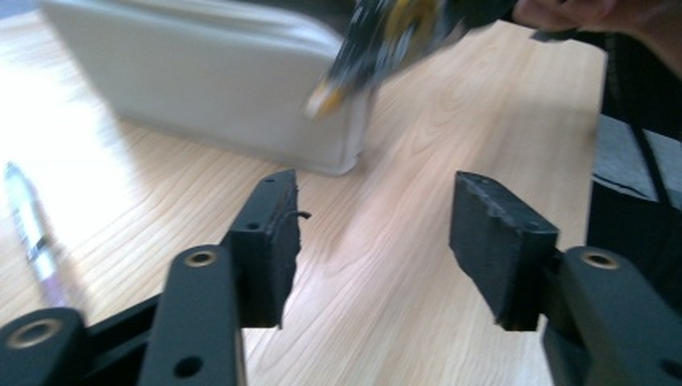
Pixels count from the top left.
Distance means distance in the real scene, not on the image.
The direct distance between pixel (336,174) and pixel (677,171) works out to 1272 mm.
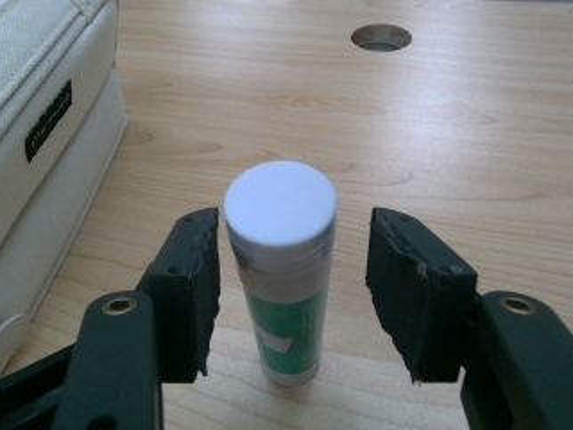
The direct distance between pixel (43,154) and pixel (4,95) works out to 37 mm.
